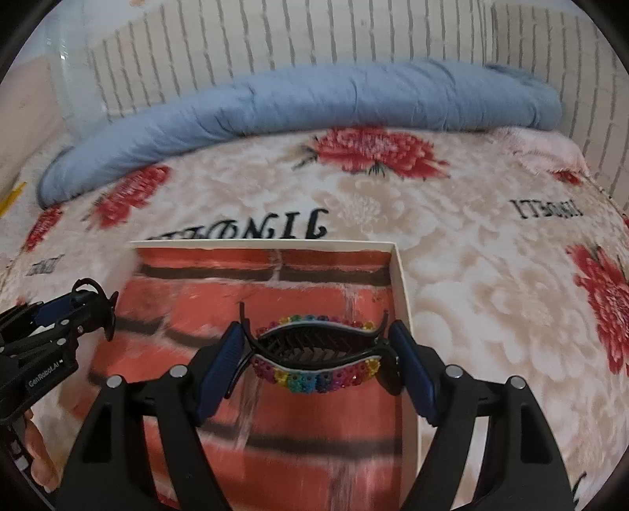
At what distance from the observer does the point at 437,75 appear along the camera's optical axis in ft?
1.503

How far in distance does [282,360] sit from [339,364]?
0.024 m

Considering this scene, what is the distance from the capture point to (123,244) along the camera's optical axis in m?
0.309

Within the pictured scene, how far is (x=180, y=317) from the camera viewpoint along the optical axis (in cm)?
21.6

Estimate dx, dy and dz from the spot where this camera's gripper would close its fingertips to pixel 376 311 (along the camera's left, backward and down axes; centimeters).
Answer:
(-5.4, -8.2, 1.2)

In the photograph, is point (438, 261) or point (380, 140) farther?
point (380, 140)

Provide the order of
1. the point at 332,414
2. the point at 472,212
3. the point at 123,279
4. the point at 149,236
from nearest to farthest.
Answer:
the point at 332,414, the point at 123,279, the point at 472,212, the point at 149,236

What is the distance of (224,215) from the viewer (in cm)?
31.9

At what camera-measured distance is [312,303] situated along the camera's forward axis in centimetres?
22.1

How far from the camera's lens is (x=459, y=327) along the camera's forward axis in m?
0.184

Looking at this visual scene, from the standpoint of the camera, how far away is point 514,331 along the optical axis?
16.8cm

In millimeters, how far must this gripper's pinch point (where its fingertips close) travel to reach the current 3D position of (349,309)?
90

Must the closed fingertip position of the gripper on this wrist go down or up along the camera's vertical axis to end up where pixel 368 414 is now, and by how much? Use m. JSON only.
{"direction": "down", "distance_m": 0.081}

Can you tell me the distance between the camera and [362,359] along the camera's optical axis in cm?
9.4

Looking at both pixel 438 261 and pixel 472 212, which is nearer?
pixel 438 261

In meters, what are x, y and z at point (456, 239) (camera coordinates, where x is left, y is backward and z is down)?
(-0.165, -0.248, -0.022)

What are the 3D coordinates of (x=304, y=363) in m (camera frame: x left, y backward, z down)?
(0.005, -0.093, 0.043)

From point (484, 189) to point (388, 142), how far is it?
22.1 centimetres

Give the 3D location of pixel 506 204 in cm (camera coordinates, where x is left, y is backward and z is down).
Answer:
(-31.5, -29.9, -8.8)

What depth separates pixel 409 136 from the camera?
48.1 cm

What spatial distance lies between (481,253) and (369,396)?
0.202 m

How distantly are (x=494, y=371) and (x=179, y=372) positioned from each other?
0.226m

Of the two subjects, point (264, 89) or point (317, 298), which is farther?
point (264, 89)

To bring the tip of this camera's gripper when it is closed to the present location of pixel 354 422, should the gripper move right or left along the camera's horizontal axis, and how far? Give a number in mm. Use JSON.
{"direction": "right", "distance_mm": 28}

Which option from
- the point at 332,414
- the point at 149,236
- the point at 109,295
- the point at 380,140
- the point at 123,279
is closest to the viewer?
the point at 332,414

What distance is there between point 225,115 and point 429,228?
1.688 ft

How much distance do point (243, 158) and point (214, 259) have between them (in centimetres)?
28.1
